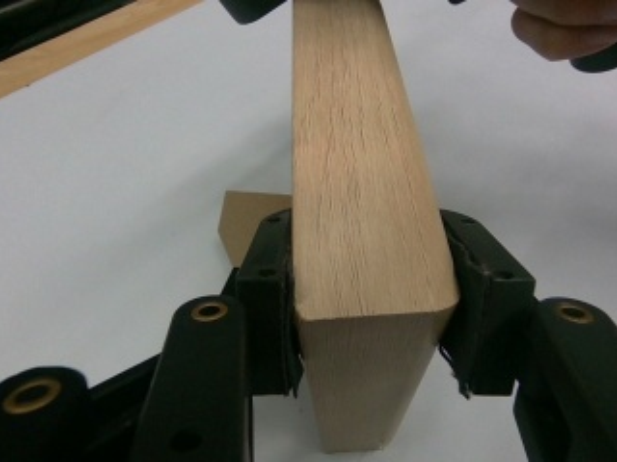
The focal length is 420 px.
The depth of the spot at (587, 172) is 24.1 centimeters.
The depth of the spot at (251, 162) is 26.3 centimeters.
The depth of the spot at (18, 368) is 19.4 centimeters.
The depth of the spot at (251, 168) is 26.0 centimeters.
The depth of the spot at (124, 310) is 20.7 centimeters.
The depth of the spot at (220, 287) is 21.1 centimeters.
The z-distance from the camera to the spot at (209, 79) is 32.0 centimeters.
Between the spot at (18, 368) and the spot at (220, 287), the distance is 9.5 centimeters.
